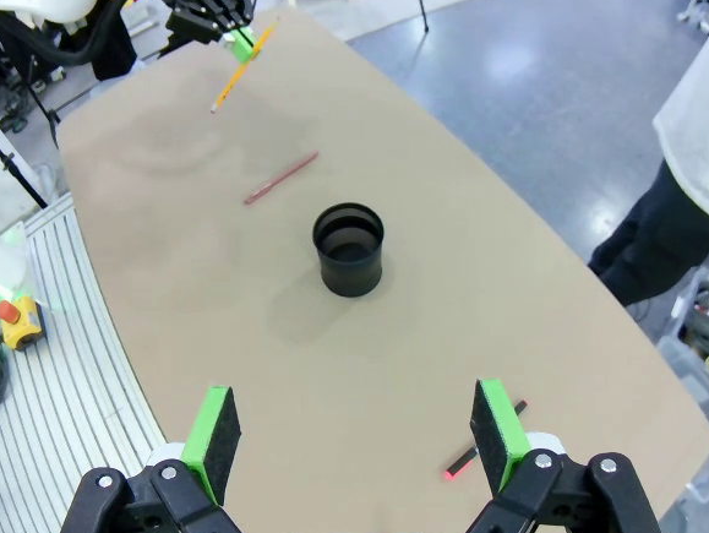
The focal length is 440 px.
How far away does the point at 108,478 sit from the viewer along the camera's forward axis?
8.3 cm

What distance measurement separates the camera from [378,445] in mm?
494

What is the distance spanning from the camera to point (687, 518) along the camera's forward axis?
1020 millimetres

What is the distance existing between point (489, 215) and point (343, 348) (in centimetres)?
28.9

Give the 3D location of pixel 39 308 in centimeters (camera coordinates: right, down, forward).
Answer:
(-62.8, 8.2, 73.0)

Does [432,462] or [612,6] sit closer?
[432,462]

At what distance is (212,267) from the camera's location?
1.998 ft

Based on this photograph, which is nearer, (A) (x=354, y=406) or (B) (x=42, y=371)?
(A) (x=354, y=406)

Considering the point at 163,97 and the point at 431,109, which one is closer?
the point at 163,97

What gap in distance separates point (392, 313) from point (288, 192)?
0.245 meters

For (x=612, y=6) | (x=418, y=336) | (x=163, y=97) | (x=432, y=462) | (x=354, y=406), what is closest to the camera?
(x=432, y=462)

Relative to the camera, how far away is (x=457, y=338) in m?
0.550

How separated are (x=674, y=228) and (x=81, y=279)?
1.302m

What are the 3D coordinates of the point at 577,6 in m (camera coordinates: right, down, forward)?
(1.628, -1.891, 2.563)

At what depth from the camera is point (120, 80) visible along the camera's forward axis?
1.760 m

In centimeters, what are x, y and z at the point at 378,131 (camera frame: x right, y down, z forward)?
(4.1, -22.2, 71.2)

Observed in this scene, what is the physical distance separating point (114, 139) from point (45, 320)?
0.380 m

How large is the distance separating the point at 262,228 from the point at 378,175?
19.3 cm

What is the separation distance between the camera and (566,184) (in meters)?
1.821

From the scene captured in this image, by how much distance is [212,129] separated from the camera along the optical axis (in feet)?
2.404

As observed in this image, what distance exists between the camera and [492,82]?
213.9cm

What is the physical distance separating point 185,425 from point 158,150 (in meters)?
0.478

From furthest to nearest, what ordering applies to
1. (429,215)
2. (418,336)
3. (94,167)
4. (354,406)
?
1. (94,167)
2. (429,215)
3. (418,336)
4. (354,406)
